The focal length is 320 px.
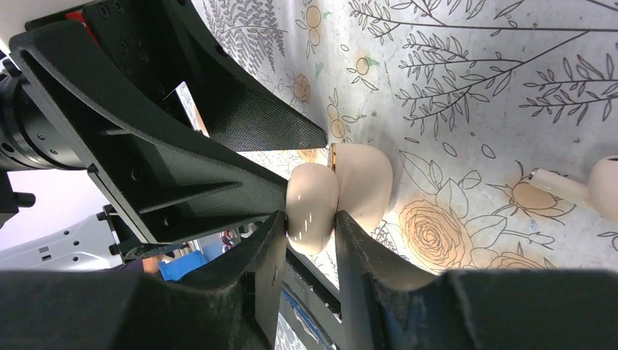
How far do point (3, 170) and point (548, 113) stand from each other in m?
0.279

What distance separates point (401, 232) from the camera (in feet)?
0.551

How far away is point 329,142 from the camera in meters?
0.194

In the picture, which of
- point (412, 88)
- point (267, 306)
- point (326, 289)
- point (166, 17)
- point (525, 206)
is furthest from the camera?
point (326, 289)

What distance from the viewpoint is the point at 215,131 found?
0.201m

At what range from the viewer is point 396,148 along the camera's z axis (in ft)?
0.493

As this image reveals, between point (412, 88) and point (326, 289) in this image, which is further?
point (326, 289)

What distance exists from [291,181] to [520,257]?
9.4 centimetres

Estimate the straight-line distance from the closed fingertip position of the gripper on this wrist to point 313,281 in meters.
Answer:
0.171

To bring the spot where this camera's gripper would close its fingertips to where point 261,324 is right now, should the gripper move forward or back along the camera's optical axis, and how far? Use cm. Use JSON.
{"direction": "back", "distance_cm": 7.0}

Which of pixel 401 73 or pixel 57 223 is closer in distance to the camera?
pixel 401 73

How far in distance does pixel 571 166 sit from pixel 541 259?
0.037 metres

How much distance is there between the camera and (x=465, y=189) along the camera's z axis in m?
0.127

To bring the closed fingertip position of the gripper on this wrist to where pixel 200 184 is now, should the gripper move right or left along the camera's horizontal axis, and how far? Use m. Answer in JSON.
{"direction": "left", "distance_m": 0.051}

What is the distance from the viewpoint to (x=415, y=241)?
6.39 inches

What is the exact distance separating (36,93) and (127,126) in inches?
1.50

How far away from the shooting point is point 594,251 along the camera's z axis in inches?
3.82

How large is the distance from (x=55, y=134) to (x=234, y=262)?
0.126 m

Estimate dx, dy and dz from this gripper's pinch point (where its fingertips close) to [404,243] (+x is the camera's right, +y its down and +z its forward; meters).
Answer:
(0.050, 0.017, 0.020)

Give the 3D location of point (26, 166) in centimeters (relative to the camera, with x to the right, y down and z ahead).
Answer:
(-15.8, -0.7, 17.2)

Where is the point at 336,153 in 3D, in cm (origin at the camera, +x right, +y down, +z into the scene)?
(1.1, -1.2, 14.6)

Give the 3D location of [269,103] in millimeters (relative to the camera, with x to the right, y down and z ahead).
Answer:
(-25, -43, 182)

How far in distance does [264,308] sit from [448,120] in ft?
0.315

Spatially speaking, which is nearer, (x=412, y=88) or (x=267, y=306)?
(x=267, y=306)

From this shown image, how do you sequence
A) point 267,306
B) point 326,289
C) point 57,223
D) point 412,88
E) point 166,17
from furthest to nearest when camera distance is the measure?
point 57,223, point 326,289, point 166,17, point 412,88, point 267,306

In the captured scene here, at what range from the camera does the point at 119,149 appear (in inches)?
5.21

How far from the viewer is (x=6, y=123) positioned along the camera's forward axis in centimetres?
15.0
